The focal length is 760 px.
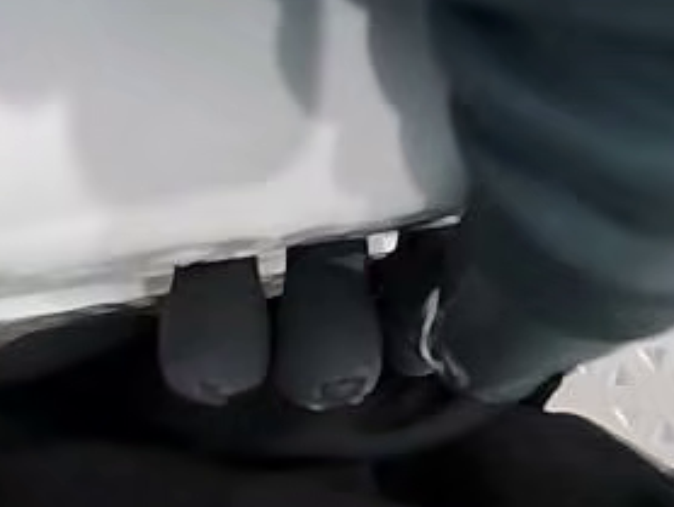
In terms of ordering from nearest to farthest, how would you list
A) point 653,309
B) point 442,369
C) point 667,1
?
point 667,1 < point 653,309 < point 442,369

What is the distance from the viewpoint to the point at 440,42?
0.235 ft

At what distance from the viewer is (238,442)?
11.5 centimetres

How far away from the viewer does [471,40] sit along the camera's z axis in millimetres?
67

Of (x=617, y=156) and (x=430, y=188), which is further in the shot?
(x=430, y=188)

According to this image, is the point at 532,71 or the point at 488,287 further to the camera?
the point at 488,287

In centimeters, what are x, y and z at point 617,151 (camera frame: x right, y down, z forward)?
(2.2, -0.8, 6.2)

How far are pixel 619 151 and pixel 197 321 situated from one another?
62 millimetres

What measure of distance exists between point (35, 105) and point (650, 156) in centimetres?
5.1

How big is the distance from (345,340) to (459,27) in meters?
0.05

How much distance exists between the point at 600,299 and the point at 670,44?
0.03m

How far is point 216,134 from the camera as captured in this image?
0.07 meters

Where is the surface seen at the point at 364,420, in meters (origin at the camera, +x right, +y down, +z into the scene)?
(0.004, 0.026, 0.117)

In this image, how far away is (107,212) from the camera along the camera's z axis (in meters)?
0.07

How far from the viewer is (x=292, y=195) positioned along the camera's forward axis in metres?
0.08

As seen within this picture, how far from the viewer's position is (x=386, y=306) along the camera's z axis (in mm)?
116

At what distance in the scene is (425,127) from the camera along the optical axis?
0.09 m

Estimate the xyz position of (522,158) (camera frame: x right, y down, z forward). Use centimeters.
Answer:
(1.7, -0.8, 7.0)

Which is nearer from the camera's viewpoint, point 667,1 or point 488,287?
point 667,1

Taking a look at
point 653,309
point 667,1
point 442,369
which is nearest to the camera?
point 667,1

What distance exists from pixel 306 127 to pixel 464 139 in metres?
0.02

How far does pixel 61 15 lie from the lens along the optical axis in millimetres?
64
